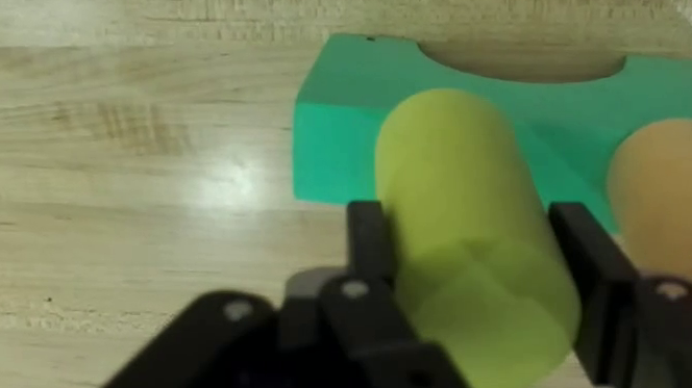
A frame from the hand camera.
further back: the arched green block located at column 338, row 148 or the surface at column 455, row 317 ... The arched green block located at column 338, row 148
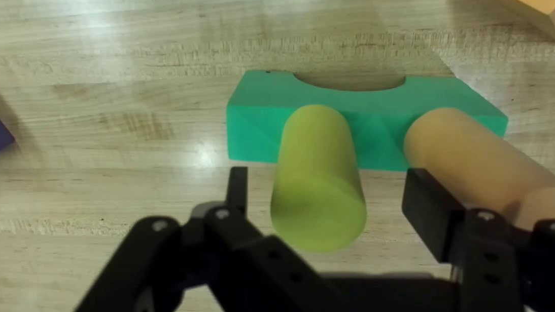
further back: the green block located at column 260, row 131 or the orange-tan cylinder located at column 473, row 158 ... The green block
